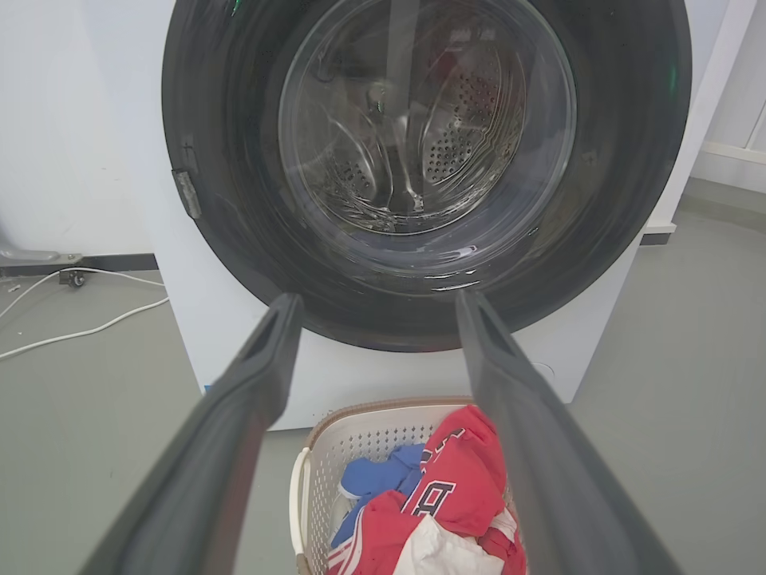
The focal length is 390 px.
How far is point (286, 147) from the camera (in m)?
0.406
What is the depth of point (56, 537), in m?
0.517
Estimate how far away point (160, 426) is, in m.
0.671
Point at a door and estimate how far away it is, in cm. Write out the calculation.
Position in the image: (224, 160)
Edges: (172, 176), (669, 176)
Span in pixels = 669 - 172 = 497 px
True span ≈ 48.6 cm
Depth = focal length * true span / span in pixels = 390 * 48.6 / 497 = 38.1 cm
